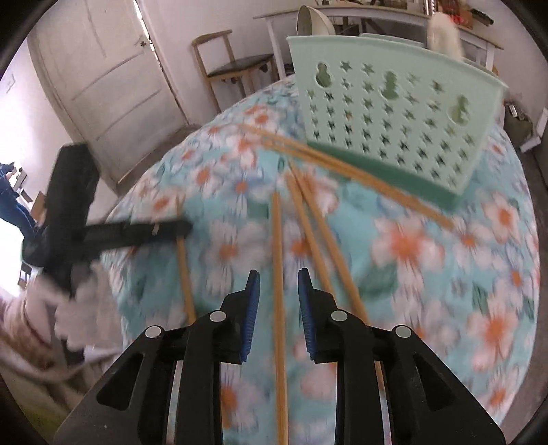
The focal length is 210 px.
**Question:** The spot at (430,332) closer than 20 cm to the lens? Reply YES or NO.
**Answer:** YES.

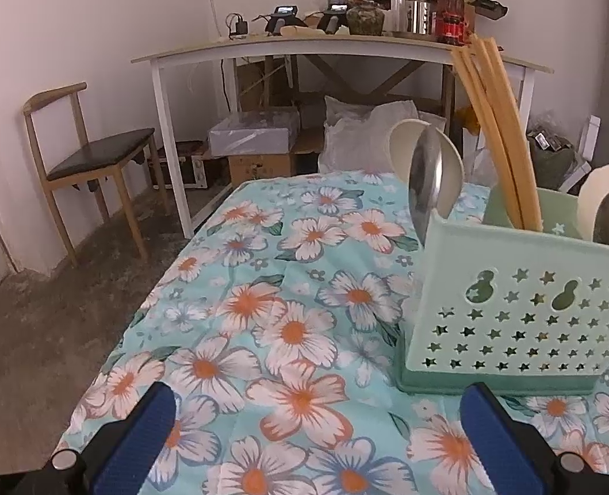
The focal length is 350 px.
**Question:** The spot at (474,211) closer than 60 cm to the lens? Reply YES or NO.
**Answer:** YES.

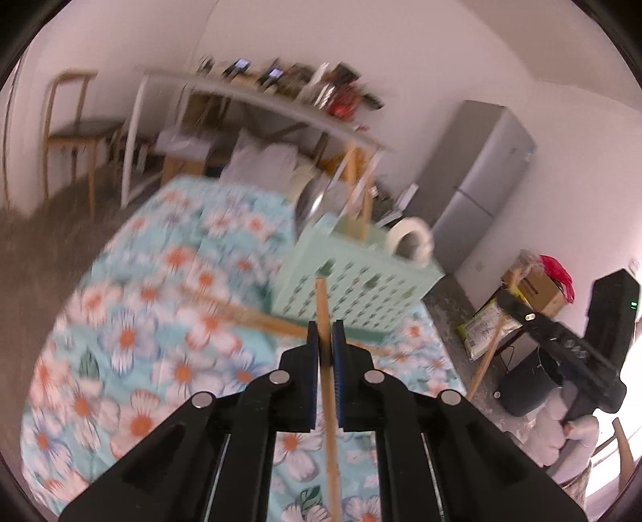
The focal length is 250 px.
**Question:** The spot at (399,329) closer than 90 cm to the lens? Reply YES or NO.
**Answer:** YES.

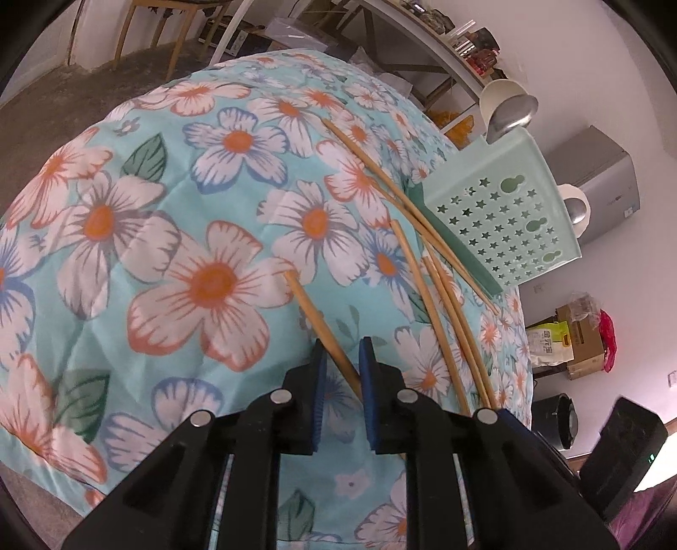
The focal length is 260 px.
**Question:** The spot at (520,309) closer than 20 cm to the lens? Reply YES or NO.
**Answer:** NO.

